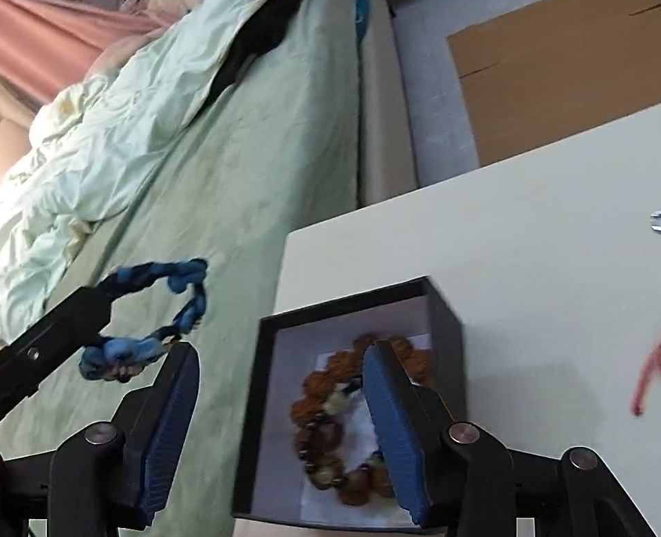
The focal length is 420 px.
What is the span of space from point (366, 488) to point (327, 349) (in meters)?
0.093

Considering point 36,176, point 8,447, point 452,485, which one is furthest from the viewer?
point 36,176

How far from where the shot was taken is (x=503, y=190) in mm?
263

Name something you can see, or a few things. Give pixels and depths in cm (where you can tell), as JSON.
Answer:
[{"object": "brown bead bracelet", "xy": [341, 419]}, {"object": "dark-and-pale bead bracelet", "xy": [327, 467]}, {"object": "tabletop", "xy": [547, 199], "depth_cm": 24.0}, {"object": "black box", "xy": [444, 315], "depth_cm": 20.3}]

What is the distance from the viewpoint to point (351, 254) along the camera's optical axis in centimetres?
31.5

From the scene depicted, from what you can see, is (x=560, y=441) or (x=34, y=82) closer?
(x=560, y=441)

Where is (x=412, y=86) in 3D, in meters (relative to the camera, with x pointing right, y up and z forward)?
(0.250, 0.524, 1.143)

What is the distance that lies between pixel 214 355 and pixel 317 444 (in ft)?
0.553

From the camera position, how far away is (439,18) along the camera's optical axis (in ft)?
4.067

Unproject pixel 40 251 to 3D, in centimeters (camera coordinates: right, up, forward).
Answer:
(-64.0, 3.1, 78.5)

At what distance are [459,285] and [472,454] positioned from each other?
18.2 cm

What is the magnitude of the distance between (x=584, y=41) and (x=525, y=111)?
294mm

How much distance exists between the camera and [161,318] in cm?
42.4

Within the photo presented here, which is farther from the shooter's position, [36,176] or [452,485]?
[36,176]

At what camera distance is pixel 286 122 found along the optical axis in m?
0.501

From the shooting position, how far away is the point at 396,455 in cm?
9.0

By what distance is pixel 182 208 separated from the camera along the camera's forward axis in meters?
0.530

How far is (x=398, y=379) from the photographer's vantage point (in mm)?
104
